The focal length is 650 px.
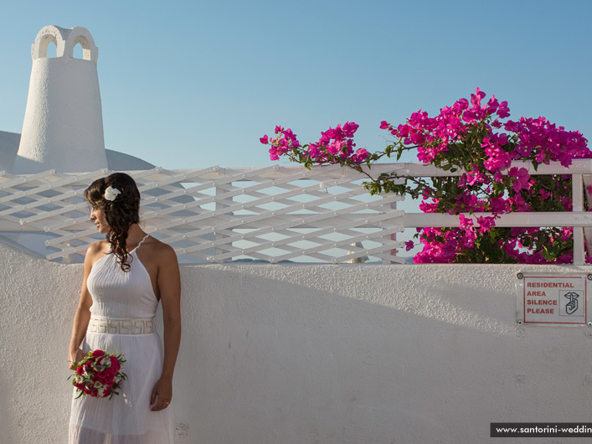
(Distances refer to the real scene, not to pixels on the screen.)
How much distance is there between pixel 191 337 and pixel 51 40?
6.86 m

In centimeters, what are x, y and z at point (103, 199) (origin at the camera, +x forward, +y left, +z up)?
(331, 98, 11)

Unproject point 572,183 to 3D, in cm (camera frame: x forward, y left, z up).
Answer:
(398, -168, 24)

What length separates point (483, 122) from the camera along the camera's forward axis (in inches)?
154

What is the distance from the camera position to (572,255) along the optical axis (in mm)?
4369

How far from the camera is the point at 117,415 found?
3320mm

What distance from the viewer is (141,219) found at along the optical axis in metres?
4.29

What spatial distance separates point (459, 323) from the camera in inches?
152

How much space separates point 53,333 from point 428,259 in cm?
257

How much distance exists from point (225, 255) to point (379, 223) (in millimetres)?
995

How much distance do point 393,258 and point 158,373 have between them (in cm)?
155

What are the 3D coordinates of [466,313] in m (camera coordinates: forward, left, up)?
(3.85, -1.00, -0.54)

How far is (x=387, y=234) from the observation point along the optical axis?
4.02m

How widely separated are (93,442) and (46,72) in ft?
23.3

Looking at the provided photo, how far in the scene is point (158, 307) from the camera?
421 cm

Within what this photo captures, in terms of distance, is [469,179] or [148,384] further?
[469,179]

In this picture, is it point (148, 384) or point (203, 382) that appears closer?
point (148, 384)

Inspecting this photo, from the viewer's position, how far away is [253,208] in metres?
4.15

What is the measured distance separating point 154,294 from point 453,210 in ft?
6.14

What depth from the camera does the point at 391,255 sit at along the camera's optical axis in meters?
4.07
